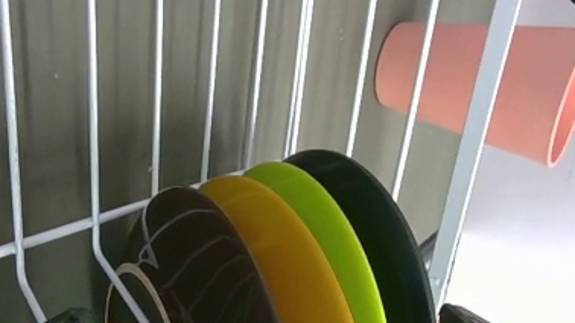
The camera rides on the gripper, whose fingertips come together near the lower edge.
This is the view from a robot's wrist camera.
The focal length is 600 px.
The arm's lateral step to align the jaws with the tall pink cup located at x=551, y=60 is 17.0 cm to the right.
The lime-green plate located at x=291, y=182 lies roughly 8.8 cm from the fingertips.
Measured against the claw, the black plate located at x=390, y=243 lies right.
